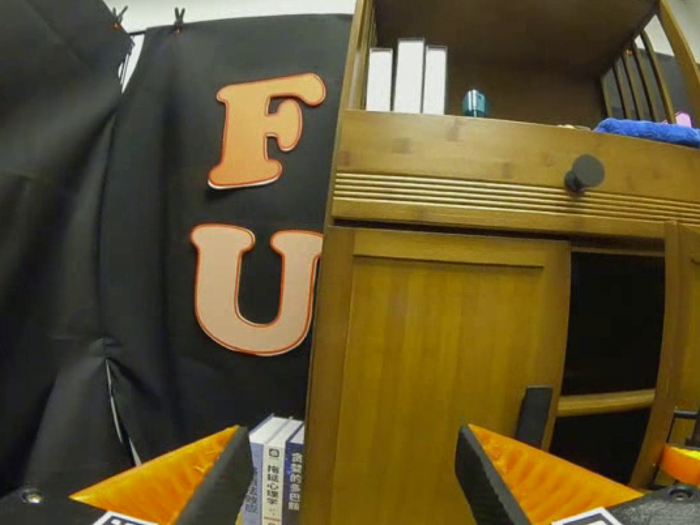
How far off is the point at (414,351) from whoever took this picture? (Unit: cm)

42.8 cm

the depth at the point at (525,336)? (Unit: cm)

41.6 cm

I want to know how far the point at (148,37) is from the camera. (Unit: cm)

98.6 cm

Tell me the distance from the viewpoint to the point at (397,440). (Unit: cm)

41.9 cm

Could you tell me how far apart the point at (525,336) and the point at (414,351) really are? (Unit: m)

0.122 m

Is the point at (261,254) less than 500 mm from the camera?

No

